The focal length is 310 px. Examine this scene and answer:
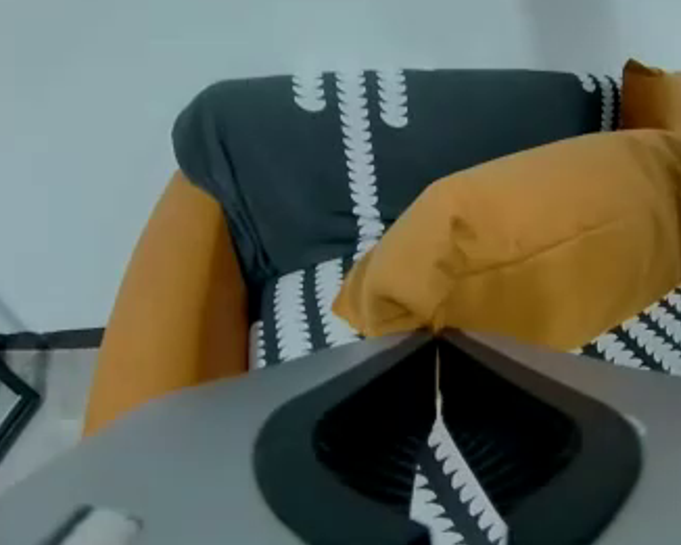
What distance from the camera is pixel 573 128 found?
0.439 m

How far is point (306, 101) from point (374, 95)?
0.098 meters

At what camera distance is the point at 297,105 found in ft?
1.337

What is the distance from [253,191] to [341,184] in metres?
0.128

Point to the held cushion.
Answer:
[575, 226]

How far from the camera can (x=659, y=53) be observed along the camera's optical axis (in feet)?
1.289

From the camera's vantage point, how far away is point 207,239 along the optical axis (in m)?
0.423

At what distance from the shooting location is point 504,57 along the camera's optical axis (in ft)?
1.402

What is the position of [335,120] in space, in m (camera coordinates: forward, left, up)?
(0.418, 0.016, 0.211)

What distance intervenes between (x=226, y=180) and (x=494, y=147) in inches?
16.39

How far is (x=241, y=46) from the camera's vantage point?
1.308 feet

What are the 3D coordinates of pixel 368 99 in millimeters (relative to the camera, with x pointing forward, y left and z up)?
(406, -29, 243)

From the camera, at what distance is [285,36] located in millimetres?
395

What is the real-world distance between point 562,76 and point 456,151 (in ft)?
0.887

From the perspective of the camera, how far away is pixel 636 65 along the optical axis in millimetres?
352
